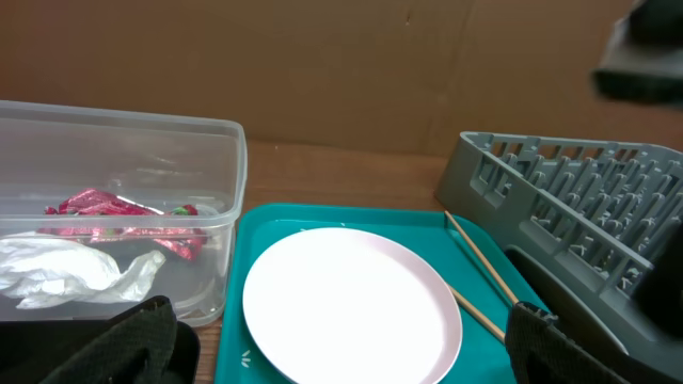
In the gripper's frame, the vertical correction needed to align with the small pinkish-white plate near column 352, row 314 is 15cm down.
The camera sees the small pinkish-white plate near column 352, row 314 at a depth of 30cm.
